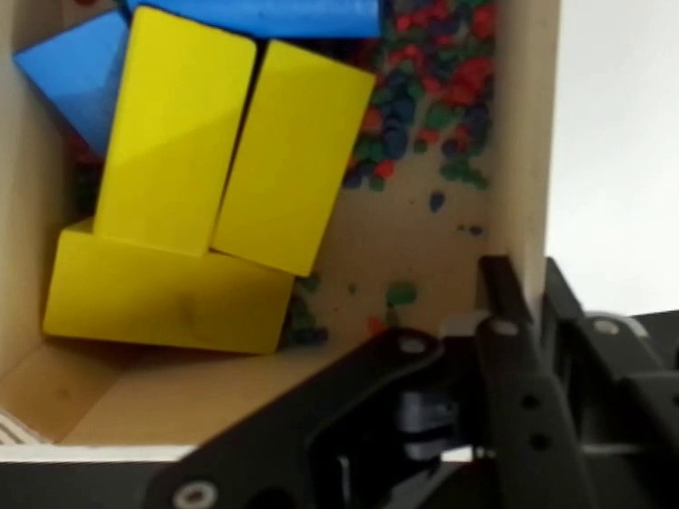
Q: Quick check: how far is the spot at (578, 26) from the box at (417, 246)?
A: About 8.1 centimeters.
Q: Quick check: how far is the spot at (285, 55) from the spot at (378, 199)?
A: About 5.4 centimeters.
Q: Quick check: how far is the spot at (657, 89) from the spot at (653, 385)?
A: About 12.8 centimeters.
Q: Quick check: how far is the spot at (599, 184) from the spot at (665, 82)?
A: About 3.6 centimeters.
